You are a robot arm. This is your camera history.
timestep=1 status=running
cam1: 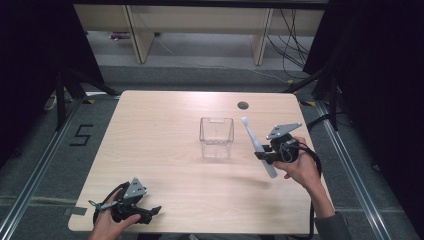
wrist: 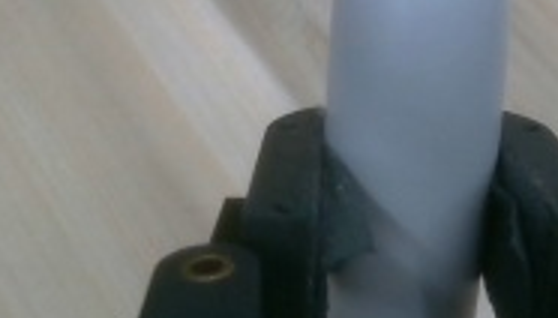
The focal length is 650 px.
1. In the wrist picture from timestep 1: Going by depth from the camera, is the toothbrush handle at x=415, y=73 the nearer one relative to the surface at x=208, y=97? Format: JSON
{"estimate": true}
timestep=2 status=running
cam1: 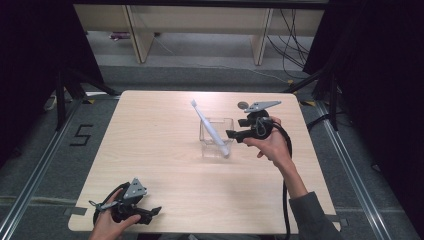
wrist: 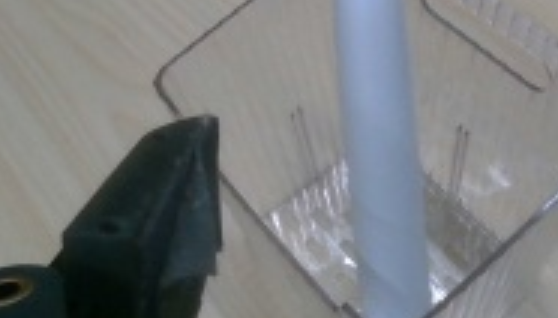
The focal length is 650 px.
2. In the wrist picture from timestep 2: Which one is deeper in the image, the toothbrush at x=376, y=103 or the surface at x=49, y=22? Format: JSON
{"estimate": "surface at x=49, y=22"}
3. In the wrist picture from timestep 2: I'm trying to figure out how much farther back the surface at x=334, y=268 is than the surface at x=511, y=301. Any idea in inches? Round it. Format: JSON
{"estimate_in": 2}
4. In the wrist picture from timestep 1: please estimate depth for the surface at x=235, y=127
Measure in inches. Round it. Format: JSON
{"estimate_in": 9}
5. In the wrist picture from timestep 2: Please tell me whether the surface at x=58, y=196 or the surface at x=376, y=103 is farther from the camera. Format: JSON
{"estimate": "surface at x=58, y=196"}
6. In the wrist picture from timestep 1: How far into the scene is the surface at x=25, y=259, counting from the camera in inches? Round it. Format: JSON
{"estimate_in": 9}
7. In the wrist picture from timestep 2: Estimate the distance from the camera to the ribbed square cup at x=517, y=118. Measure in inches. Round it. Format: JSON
{"estimate_in": 8}
